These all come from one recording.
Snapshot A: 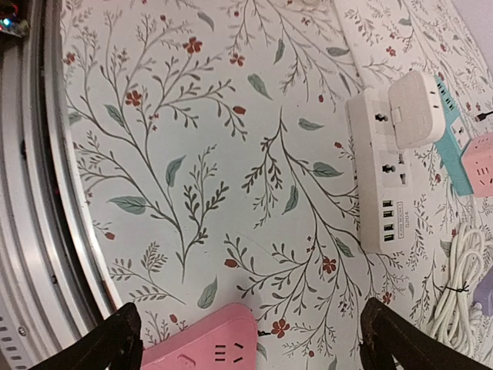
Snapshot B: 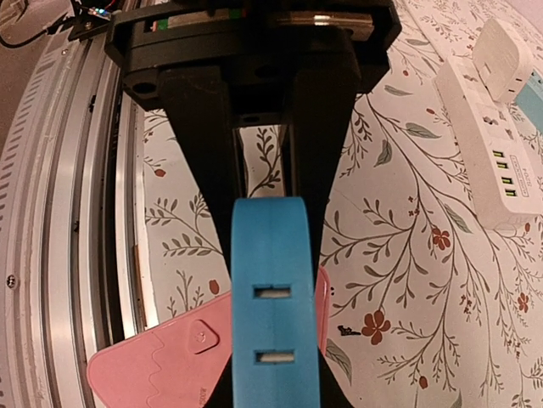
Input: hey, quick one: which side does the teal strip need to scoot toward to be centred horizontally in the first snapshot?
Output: Left
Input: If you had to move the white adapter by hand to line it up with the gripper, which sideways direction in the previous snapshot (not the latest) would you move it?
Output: Left
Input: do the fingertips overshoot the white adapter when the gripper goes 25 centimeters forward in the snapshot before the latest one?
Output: Yep
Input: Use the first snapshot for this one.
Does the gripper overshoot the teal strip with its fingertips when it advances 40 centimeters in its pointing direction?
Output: Yep
